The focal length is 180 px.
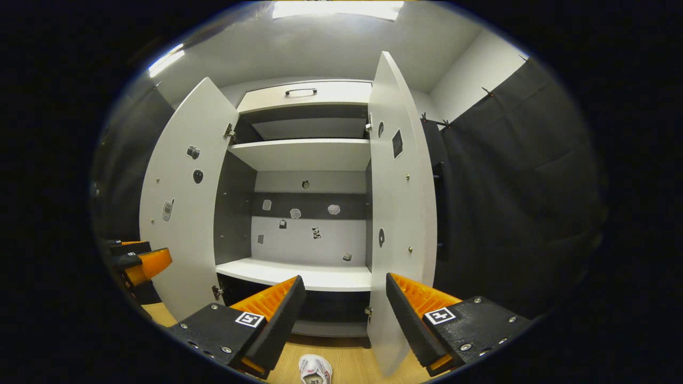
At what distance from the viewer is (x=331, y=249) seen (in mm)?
698

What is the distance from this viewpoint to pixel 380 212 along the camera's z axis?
0.344 meters

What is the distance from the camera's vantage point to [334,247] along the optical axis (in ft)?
2.300

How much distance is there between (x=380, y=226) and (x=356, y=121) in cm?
47.2

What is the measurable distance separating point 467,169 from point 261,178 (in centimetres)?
111.2

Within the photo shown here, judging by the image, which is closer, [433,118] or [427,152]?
[427,152]

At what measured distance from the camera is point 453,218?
0.839 meters

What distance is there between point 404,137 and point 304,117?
479mm

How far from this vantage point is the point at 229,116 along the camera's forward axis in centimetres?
41.8

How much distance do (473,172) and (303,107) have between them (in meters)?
0.916

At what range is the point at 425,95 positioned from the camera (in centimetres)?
160.8

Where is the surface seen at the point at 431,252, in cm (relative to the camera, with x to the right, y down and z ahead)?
(9.4, 6.7, 15.4)

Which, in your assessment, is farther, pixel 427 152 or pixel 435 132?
pixel 435 132

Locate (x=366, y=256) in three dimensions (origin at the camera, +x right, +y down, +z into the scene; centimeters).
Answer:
(9.8, 27.9, 65.2)

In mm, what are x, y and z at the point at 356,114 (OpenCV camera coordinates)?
(50, -330, 541)

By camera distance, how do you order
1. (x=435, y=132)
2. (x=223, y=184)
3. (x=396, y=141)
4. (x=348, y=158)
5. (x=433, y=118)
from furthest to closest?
(x=433, y=118), (x=435, y=132), (x=348, y=158), (x=223, y=184), (x=396, y=141)

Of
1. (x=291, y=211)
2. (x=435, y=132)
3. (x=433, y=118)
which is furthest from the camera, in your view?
(x=433, y=118)

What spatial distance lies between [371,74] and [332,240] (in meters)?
2.077

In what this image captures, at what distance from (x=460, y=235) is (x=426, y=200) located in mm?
868

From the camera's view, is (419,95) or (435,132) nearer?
(435,132)

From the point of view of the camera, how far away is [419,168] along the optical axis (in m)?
0.174

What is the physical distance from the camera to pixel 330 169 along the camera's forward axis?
0.738 m

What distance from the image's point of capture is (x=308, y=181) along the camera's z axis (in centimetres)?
75.2
